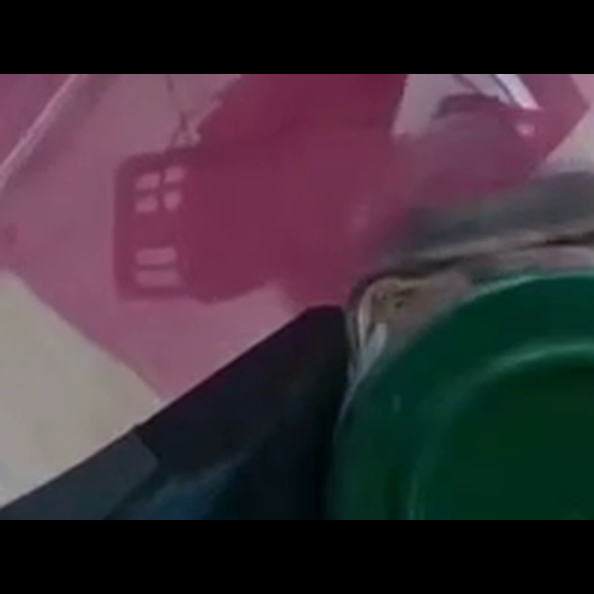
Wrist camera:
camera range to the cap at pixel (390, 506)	83 millimetres
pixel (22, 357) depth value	201 millimetres
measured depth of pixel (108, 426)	205 millimetres
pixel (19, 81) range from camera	184 millimetres
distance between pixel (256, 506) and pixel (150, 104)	123 millimetres
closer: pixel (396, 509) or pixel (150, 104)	Pixel (396, 509)
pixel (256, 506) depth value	79 millimetres
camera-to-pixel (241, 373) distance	93 millimetres
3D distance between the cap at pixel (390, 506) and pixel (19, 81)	130 millimetres
